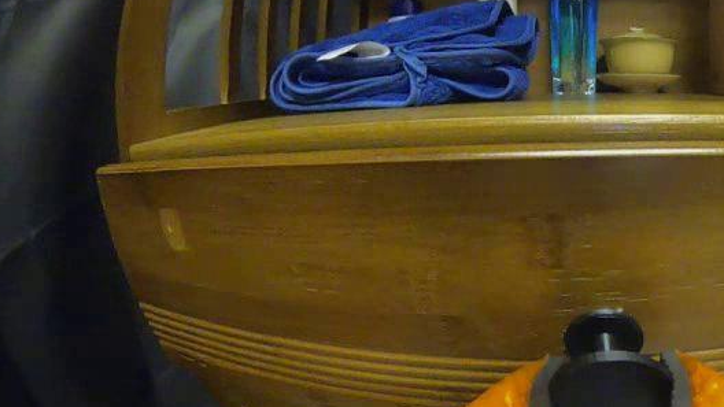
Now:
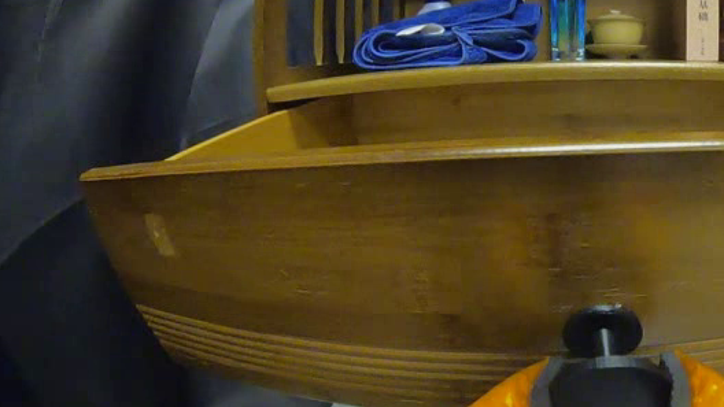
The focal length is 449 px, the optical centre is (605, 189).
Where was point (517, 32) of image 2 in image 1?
[498, 54]
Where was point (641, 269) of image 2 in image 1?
moved
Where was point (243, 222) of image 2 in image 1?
moved
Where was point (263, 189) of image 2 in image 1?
moved
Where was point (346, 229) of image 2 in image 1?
moved
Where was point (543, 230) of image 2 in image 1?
moved
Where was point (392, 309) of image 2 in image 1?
moved
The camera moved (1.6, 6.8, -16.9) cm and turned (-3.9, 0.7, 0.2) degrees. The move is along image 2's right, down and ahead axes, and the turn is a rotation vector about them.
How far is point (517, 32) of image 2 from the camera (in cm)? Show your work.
Match in image 1: (498, 54)
Lens distortion: too large to triangulate
Depth by eye ≈ 44.8 cm
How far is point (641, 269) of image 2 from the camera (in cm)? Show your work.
Match in image 1: it moved, so can't triangulate
Depth by eye ≈ 15.8 cm
